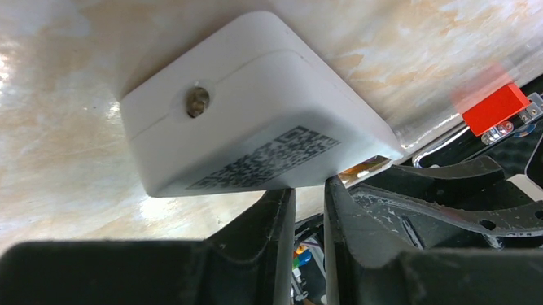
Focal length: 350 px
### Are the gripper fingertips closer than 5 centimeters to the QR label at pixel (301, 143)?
No

